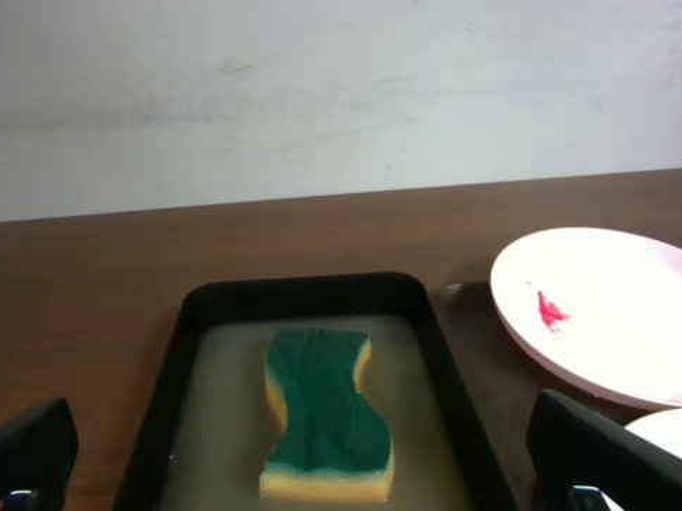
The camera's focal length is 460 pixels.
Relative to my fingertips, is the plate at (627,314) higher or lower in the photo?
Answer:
Higher.
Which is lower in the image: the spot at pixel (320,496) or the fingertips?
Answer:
The spot at pixel (320,496).
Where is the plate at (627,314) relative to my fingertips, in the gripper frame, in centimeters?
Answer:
Right by 25.6 cm, then down by 12.9 cm, then forward by 23.6 cm.
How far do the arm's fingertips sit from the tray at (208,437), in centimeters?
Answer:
22.0 cm.
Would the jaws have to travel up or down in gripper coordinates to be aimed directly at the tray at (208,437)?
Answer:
Down.
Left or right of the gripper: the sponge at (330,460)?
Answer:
Right.
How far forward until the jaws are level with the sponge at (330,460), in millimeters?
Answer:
97 mm.
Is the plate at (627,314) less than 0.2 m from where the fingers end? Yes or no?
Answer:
No.
